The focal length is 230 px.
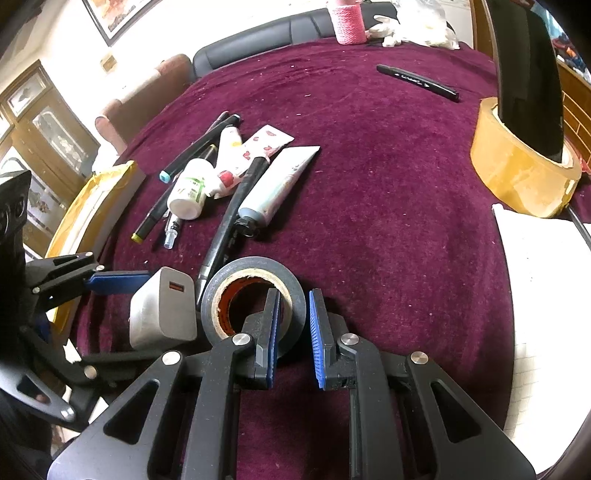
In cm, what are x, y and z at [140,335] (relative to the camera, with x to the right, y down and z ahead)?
(-9.8, 6.0, 11.1)

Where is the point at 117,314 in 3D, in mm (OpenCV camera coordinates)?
(-174, 73, 166)

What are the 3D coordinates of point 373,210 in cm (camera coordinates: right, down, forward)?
(5.2, -2.0, 14.8)

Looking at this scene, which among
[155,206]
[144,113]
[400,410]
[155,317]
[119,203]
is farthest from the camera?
[144,113]

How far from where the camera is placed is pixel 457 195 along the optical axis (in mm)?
133

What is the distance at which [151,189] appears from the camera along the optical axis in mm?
266

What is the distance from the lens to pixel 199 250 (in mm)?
175

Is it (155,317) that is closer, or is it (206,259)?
(155,317)

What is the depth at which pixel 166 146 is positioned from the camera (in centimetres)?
33.8

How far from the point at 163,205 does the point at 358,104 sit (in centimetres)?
24.0

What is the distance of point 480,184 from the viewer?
5.14 inches

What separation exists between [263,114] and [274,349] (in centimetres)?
29.1

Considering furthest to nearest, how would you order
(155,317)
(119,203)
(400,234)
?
(119,203)
(400,234)
(155,317)

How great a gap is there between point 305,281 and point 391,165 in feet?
0.373

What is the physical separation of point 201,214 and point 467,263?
8.36 inches

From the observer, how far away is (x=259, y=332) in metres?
0.085

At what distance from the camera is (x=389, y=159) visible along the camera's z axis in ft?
0.553

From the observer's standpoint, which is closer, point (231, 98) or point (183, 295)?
point (183, 295)

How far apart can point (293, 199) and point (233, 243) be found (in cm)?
5.6

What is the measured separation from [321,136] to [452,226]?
0.147 m

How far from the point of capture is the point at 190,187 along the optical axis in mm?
180

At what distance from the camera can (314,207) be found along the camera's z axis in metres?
0.163

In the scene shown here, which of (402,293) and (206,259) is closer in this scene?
(402,293)
